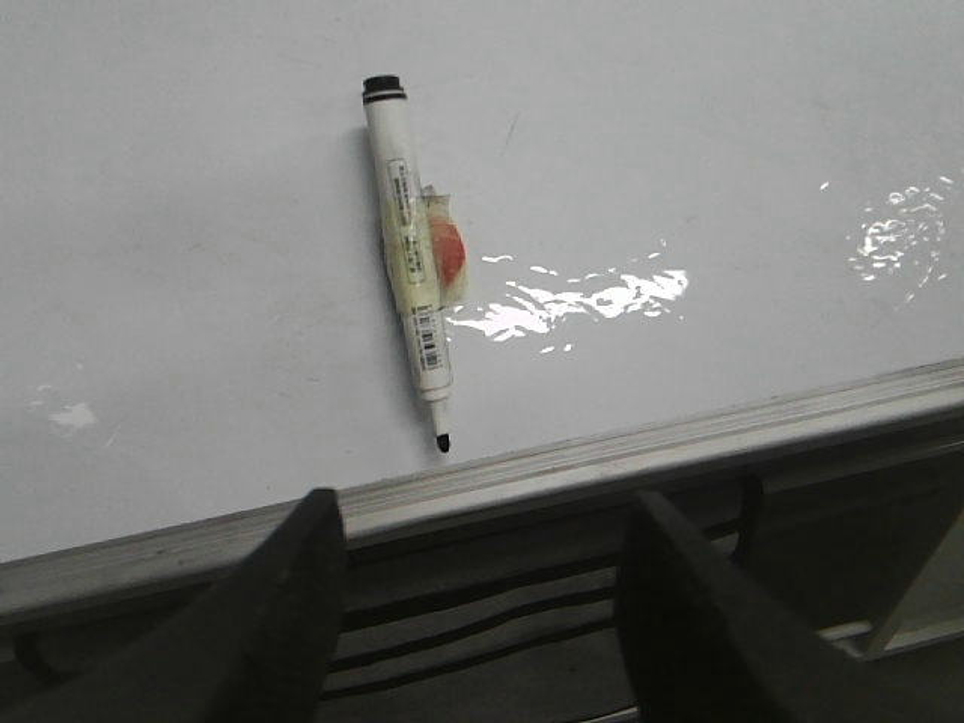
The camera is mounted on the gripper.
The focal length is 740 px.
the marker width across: 17 millimetres
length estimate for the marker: 134 millimetres
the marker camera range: 260 millimetres
